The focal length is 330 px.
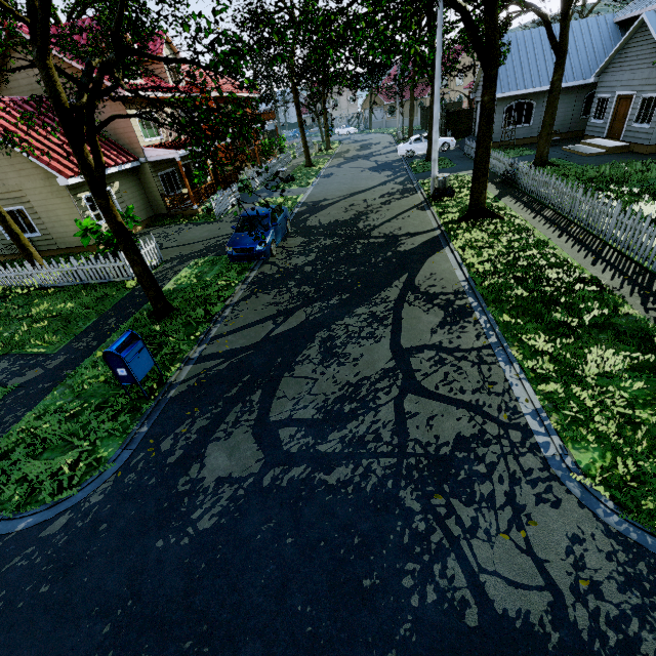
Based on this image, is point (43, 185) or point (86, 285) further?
point (43, 185)

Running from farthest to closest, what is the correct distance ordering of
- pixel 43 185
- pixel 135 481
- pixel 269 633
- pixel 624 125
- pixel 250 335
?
1. pixel 624 125
2. pixel 43 185
3. pixel 250 335
4. pixel 135 481
5. pixel 269 633

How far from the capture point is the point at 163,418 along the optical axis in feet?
20.8

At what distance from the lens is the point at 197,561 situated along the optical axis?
4.15m

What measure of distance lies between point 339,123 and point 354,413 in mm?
77070

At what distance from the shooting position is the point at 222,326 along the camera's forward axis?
29.3ft

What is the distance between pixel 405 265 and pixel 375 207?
7293mm

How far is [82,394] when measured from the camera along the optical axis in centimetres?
727

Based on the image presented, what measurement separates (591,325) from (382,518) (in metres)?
5.90

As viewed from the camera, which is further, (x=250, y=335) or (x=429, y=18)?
(x=429, y=18)

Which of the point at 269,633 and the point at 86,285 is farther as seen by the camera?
the point at 86,285

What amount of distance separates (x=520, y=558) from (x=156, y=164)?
22868mm

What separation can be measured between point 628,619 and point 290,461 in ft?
13.4

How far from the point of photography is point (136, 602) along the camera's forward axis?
12.7 ft

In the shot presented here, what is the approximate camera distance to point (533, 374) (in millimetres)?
5938

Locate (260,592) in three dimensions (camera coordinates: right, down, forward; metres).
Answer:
(-0.77, 3.05, 3.78)

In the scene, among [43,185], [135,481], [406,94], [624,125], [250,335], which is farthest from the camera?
[406,94]

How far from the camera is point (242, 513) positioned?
4578 millimetres

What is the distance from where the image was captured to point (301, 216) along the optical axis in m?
17.0

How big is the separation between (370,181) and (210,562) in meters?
22.1

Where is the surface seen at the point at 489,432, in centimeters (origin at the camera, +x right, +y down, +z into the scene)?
(250, 161, 509)

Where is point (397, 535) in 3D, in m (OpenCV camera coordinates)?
(0.86, 2.58, 4.07)

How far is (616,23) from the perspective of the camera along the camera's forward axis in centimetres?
2138
